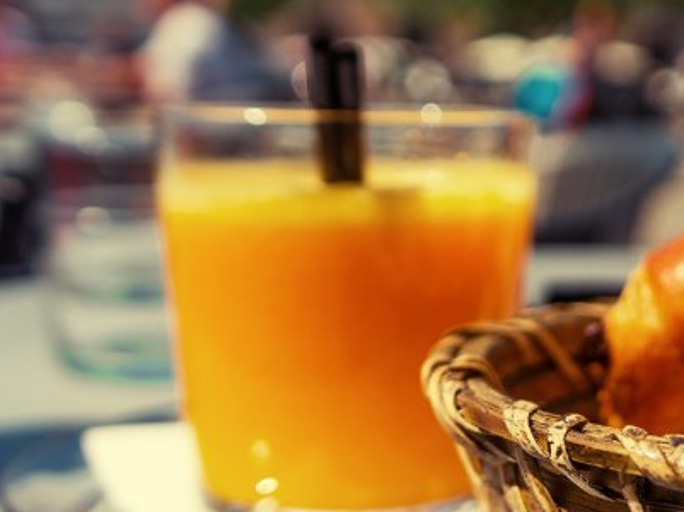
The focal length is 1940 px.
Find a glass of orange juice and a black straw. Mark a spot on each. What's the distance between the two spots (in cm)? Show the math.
Glass of orange juice: pixel (331, 294), depth: about 44.9 cm
Black straw: pixel (336, 108), depth: about 45.8 cm
Gap across the image: about 4.4 cm
Depth gap = 45.8 - 44.9 = 0.9 cm
Total distance = sqrt(gap across the image^2 + depth gap^2) = sqrt(4.4^2 + 0.9^2) = 4.5 cm
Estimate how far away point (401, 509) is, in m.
0.459
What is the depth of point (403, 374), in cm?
45.6
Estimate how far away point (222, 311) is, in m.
0.456
